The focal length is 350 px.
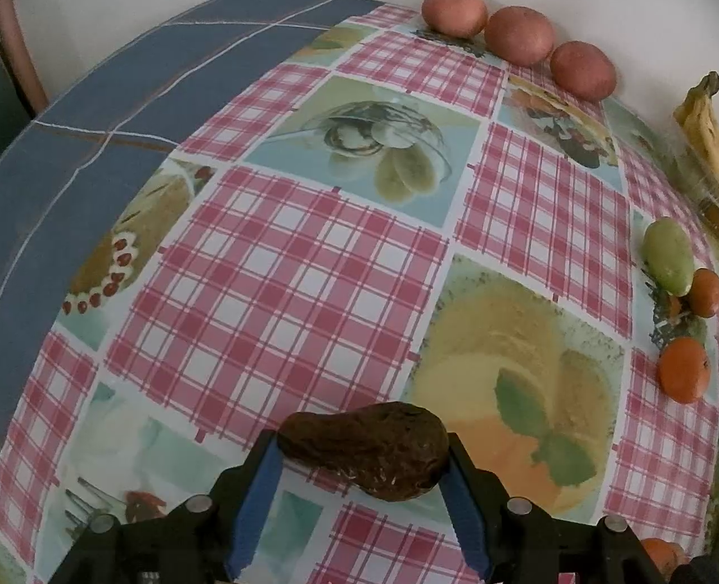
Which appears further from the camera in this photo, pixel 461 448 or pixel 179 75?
pixel 179 75

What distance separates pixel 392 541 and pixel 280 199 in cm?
16.3

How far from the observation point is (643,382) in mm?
143

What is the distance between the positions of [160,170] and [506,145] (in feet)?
0.730

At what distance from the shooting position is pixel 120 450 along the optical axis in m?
0.108

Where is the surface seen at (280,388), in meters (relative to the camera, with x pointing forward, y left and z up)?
(0.128, 0.031, -0.037)

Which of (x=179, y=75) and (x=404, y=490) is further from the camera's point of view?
(x=179, y=75)

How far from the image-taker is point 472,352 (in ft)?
0.464

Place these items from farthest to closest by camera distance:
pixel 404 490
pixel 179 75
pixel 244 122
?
pixel 179 75
pixel 244 122
pixel 404 490

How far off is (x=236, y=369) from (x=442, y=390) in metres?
0.084

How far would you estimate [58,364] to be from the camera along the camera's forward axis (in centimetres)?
12.0

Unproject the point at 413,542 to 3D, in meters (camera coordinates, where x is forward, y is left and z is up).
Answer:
(0.105, -0.021, -0.094)

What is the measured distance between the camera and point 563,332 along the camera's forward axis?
15.1 centimetres

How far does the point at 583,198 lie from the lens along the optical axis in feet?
0.647

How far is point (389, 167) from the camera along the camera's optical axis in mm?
185

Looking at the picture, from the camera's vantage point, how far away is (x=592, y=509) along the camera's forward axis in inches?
4.40

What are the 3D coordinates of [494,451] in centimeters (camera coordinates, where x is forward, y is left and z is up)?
(12.3, -5.6, -6.4)

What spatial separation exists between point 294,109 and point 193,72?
0.429 ft

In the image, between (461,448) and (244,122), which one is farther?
(244,122)

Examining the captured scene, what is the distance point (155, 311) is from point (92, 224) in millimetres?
86

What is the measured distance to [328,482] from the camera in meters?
0.114

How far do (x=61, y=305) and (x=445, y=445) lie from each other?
19.6 cm

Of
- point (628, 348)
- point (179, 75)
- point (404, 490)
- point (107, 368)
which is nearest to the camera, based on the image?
point (404, 490)
